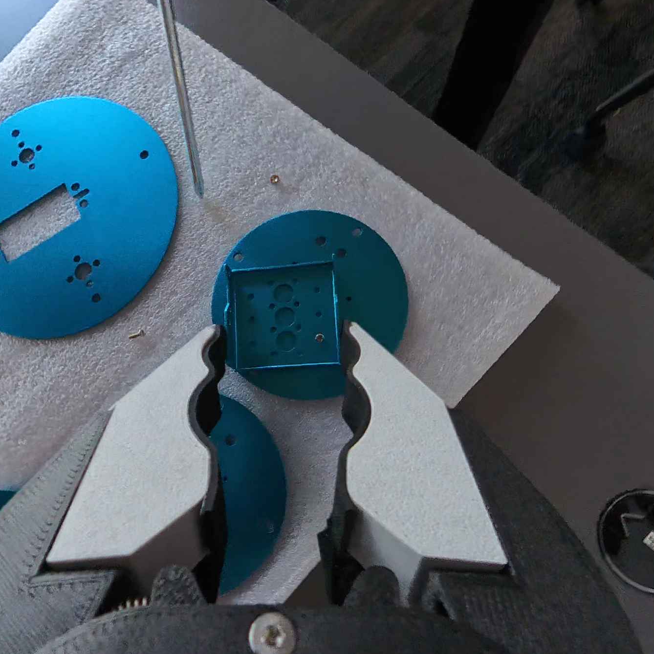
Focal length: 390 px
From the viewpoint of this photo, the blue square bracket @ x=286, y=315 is 15.9 centimetres away.
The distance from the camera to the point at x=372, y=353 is 11.5 centimetres.
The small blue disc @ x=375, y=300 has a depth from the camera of 16.2 centimetres.
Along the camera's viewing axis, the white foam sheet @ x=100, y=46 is 20.2 centimetres out.
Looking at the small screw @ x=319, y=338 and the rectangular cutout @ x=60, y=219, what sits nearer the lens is the small screw.
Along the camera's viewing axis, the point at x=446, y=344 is 16.0 centimetres out.
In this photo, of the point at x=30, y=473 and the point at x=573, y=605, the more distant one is the point at x=30, y=473.
